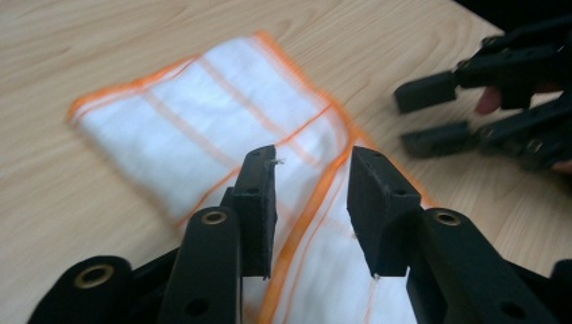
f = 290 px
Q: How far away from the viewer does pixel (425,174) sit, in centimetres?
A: 20.5 cm.
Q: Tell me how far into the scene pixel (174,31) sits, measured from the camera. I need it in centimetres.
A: 23.2 cm.
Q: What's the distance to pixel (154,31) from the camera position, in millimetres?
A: 228 mm.
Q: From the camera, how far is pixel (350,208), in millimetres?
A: 107 mm.
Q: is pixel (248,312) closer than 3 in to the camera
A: No.
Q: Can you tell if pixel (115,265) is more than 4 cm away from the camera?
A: Yes.
